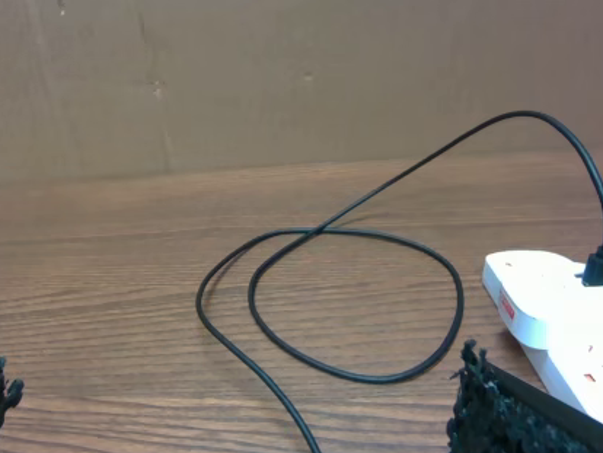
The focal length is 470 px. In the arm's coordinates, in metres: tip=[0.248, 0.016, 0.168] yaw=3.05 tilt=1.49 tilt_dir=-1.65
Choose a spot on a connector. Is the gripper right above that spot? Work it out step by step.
Connector: pixel (602, 261)
Where the gripper would land: below the picture
Offset right in the picture: about 0.201 m
Offset up in the picture: about 0.159 m
Picture right, in the arm's axes = (cos(yaw), sin(yaw)) = (cos(3.05), sin(3.05)) = (-0.996, 0.091)
Picture up, in the arm's axes = (-sin(yaw), cos(yaw)) = (-0.091, -0.996)
Move = offset right * picture right + offset up * picture up = 0.201 * (-0.996, 0.091) + 0.159 * (-0.091, -0.996) = (-0.215, -0.140) m
Goal = tip + move = (0.248, 0.016) + (-0.215, -0.140) = (0.033, -0.124) m
Length of the move = sqrt((-0.215)^2 + (-0.140)^2) = 0.257 m
Lined up (within 0.02 m)? 0.257 >= 0.02, so no
